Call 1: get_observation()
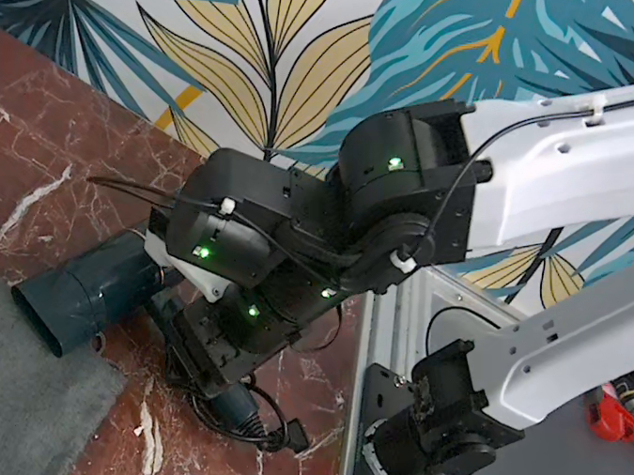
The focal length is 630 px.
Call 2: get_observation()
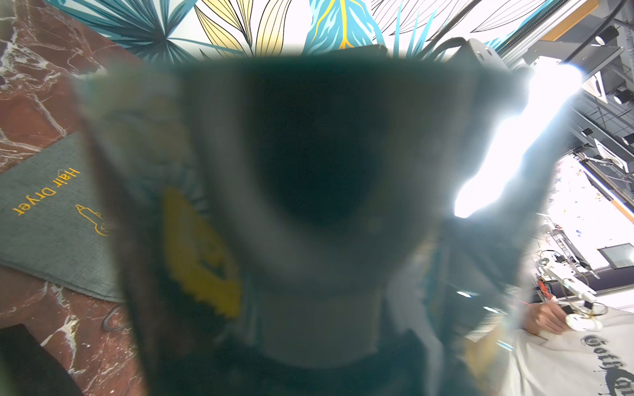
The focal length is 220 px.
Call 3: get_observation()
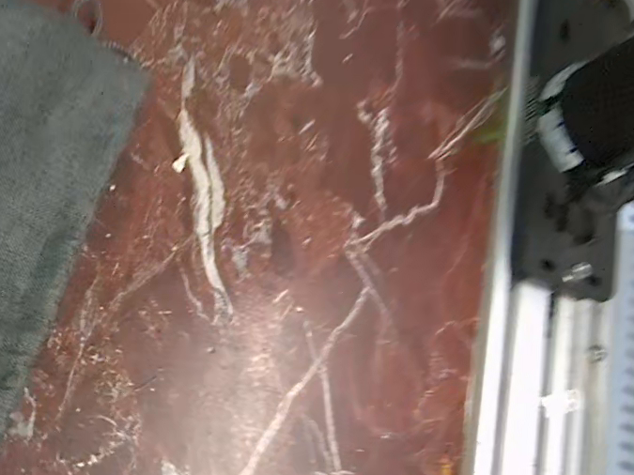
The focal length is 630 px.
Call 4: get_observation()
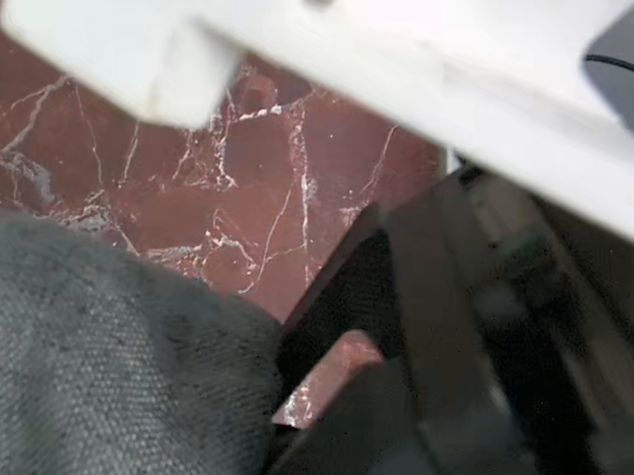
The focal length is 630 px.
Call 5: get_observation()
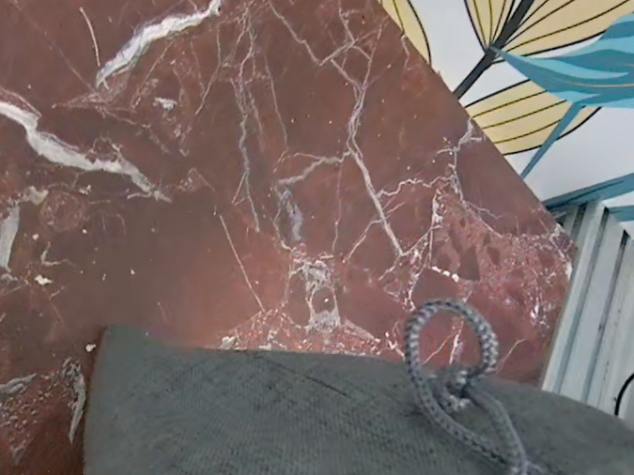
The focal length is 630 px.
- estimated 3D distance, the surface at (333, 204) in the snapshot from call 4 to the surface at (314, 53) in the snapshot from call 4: 12.7 inches
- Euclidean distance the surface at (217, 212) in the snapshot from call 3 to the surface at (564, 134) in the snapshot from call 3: 8.8 inches
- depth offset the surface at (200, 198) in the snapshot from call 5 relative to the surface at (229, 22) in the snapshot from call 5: -2.5 inches
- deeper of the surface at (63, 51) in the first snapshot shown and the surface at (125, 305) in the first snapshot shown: the surface at (63, 51) in the first snapshot shown
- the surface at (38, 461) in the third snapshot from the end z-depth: 10.2 inches
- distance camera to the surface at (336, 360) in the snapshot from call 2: 2.7 inches
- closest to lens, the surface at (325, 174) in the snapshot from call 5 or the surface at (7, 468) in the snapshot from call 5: the surface at (7, 468) in the snapshot from call 5
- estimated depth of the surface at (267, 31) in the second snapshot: 22.4 inches
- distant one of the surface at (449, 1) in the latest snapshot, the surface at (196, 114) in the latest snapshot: the surface at (449, 1) in the latest snapshot
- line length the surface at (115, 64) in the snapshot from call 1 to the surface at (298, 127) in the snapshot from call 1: 9.2 inches
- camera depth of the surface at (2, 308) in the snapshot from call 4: 3.7 inches
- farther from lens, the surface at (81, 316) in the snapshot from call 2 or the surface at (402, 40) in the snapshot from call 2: the surface at (402, 40) in the snapshot from call 2
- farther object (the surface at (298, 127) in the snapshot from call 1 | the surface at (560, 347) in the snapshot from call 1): the surface at (298, 127) in the snapshot from call 1
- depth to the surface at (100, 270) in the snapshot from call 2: 12.5 inches
